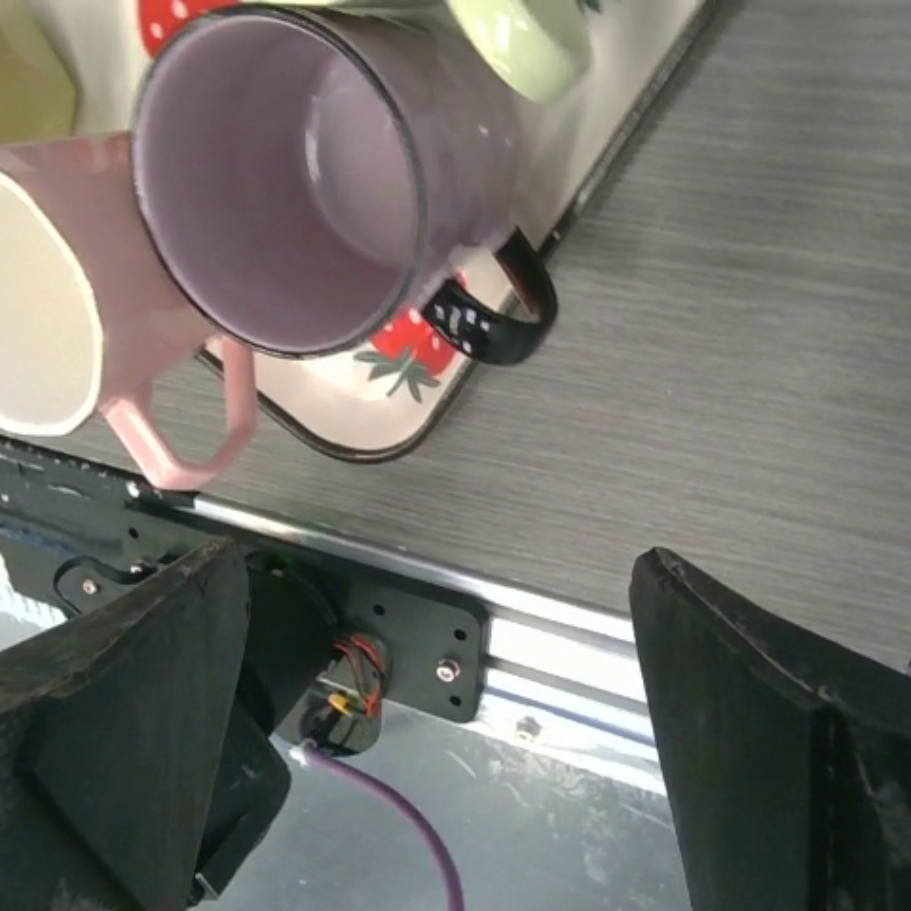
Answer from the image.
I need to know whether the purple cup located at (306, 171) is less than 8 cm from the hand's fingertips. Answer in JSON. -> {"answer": false}
